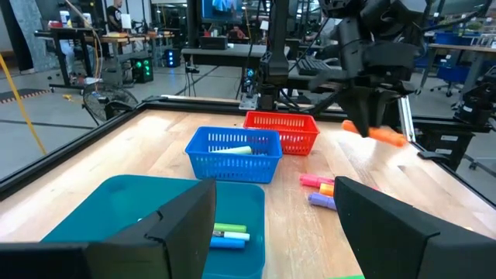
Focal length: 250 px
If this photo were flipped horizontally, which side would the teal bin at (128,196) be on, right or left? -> Right.
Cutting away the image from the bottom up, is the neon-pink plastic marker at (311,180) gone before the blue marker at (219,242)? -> No.
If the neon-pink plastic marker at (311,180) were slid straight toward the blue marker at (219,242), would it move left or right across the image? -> Left.
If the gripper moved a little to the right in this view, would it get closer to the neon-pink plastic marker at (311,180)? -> Yes.
